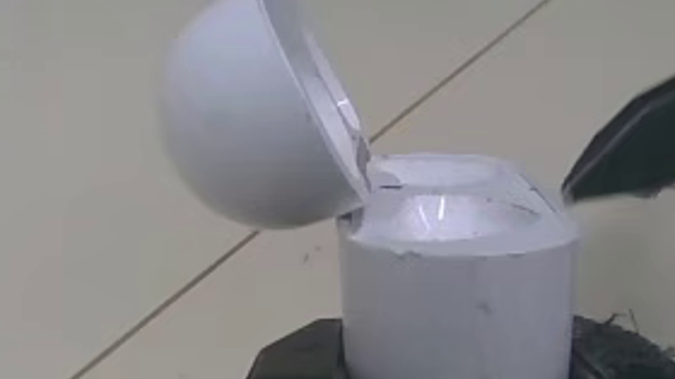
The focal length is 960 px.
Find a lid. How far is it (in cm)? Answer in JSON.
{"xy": [261, 126], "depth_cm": 7.8}
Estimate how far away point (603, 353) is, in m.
0.08
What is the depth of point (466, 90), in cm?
43.2
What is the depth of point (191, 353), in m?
0.27
